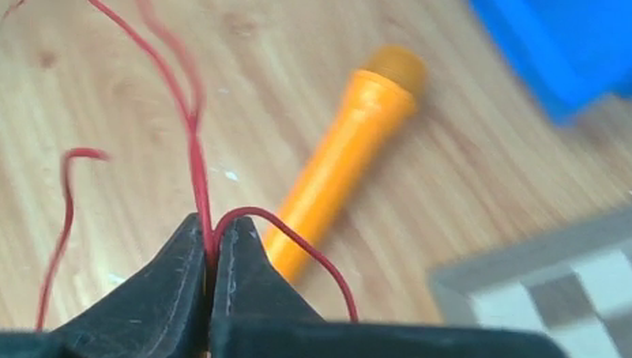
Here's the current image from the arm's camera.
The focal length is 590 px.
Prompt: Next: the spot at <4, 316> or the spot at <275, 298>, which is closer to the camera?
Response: The spot at <275, 298>.

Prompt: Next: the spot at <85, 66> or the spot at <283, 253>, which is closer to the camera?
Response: The spot at <283, 253>.

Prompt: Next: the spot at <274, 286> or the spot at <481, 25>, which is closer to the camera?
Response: The spot at <274, 286>.

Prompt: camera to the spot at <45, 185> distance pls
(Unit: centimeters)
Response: Roughly 44.2 cm.

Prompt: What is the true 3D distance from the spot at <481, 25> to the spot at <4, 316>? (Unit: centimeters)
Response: roughly 42.0 cm

